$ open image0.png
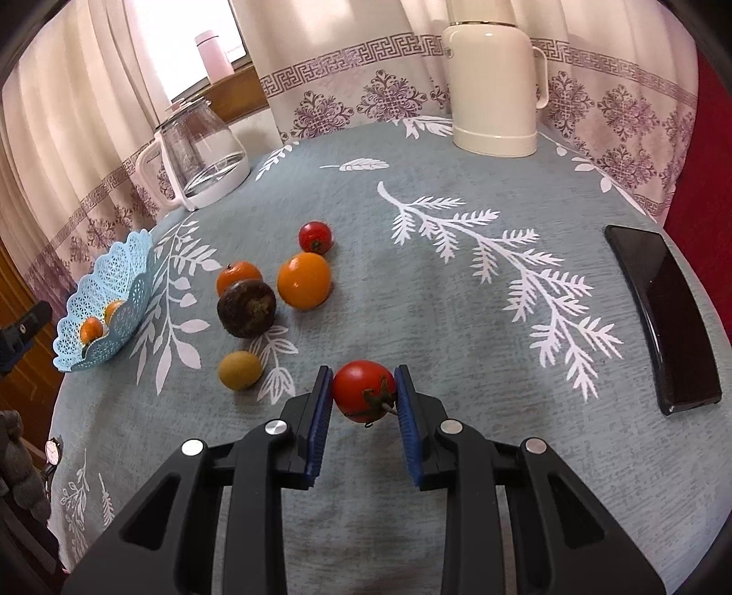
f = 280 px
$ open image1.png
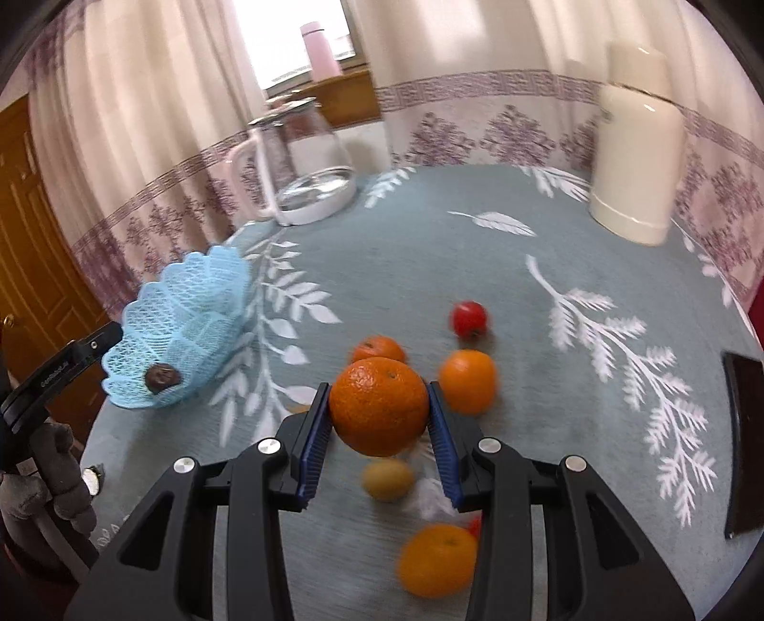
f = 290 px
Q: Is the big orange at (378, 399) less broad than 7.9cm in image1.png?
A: Yep.
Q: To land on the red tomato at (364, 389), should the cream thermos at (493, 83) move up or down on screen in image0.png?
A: Down.
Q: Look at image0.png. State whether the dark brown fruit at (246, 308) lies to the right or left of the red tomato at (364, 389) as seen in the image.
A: Left.
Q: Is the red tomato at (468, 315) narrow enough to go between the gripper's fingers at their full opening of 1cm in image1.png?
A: Nope.
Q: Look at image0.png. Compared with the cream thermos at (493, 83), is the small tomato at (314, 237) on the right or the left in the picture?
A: Left.
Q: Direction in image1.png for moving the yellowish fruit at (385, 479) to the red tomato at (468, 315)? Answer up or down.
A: Up.
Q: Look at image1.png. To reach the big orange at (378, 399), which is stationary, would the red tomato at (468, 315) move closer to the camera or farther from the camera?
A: Closer.
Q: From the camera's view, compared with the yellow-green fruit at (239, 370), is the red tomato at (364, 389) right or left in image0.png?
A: Right.
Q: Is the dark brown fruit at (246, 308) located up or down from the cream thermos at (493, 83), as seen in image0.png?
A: Down.
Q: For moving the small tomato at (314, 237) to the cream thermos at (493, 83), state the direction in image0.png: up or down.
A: Up.
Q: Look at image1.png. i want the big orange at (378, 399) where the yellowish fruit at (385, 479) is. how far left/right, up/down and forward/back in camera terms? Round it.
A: 0cm to the right, 6cm down, 4cm forward.
